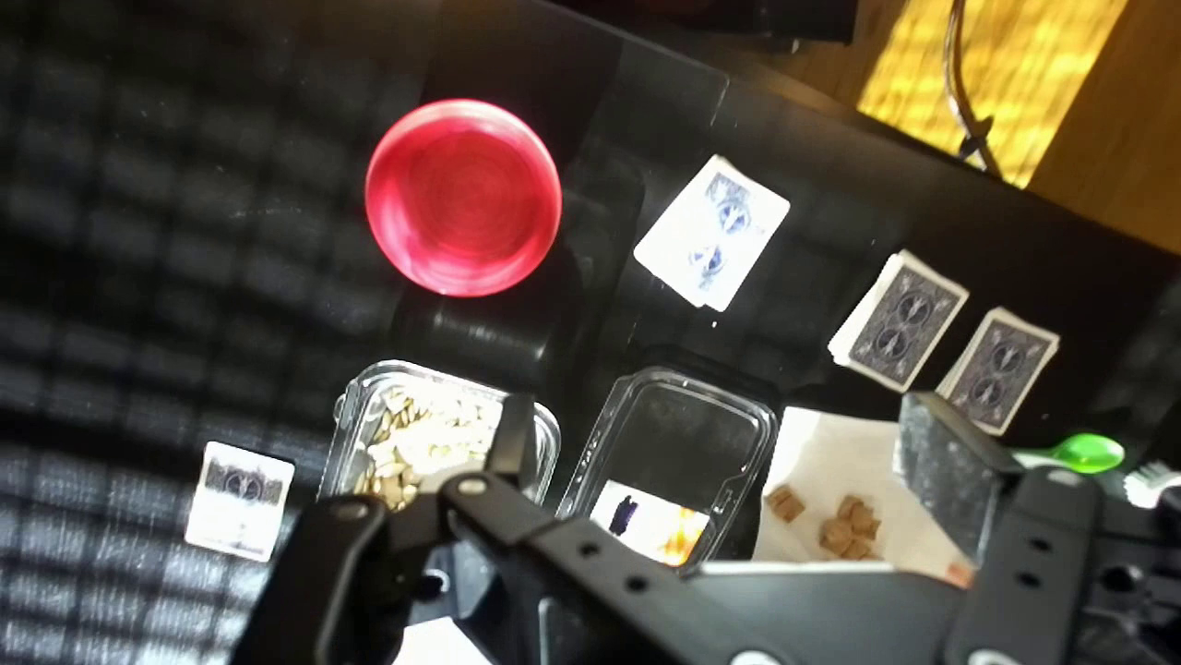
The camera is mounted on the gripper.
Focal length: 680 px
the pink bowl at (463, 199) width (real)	12.5 cm
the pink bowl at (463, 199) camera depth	47.1 cm
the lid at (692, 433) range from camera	52.7 cm
